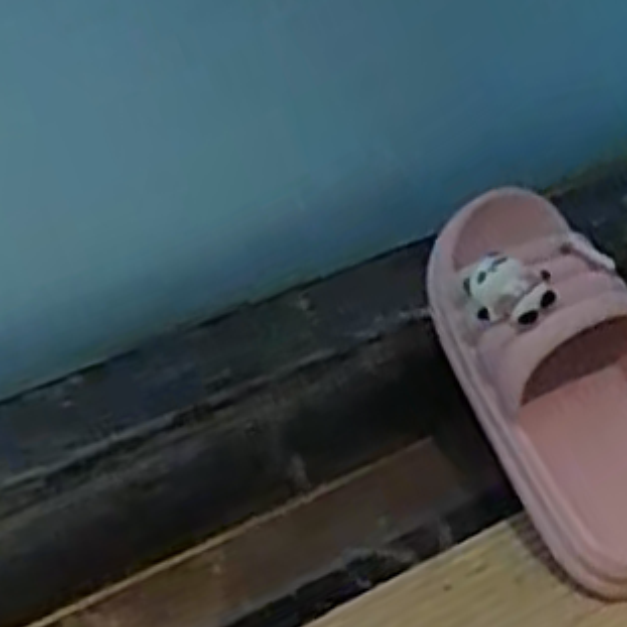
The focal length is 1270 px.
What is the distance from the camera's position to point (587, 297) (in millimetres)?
692

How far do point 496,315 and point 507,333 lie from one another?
14 millimetres

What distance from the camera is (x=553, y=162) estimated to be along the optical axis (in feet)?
2.702

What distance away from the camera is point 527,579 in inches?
28.12

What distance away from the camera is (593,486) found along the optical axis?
71.7 centimetres

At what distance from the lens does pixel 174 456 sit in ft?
2.379

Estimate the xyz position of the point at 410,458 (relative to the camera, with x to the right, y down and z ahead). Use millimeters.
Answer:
(61, 91, 803)

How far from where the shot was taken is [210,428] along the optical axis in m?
0.727

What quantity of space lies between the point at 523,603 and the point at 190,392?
0.219 m

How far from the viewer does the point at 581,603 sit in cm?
70.2

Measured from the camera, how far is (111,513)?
2.366ft

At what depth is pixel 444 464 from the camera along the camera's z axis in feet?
2.670

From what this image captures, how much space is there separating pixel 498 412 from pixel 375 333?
8.9 centimetres

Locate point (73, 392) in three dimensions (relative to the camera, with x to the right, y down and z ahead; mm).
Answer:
(-133, 43, 732)

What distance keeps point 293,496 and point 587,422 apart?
18.5 cm

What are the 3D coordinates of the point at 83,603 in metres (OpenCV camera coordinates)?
(-0.128, 0.162, 0.740)

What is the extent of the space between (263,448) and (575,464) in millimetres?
182

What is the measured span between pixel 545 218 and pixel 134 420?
0.259m
